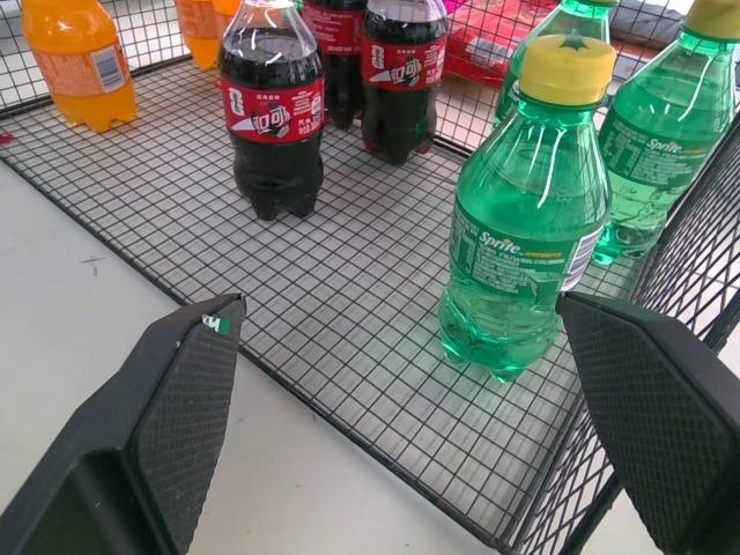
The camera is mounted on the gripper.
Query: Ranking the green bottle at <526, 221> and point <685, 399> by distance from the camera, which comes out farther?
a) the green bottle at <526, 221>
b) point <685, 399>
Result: a
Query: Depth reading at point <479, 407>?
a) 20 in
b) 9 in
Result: b
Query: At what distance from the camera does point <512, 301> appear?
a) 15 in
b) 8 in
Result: b
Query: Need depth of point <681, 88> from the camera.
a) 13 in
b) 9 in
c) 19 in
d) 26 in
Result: b
